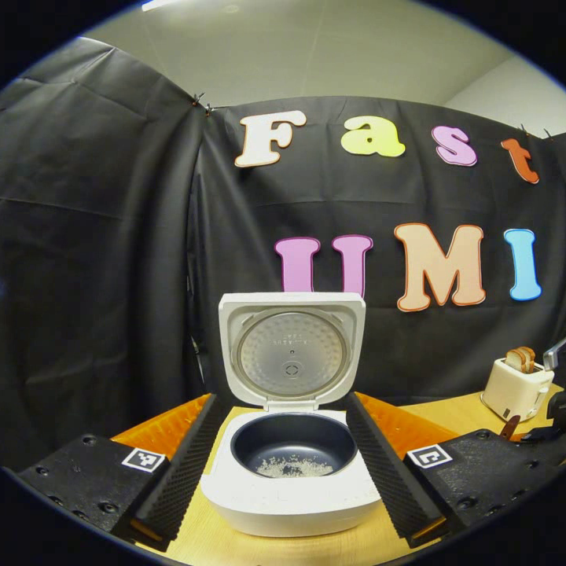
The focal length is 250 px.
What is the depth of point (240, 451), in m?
0.324
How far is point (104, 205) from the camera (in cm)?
44.8
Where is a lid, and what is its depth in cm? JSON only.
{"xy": [290, 332], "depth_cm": 39.0}
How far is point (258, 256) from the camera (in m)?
0.810
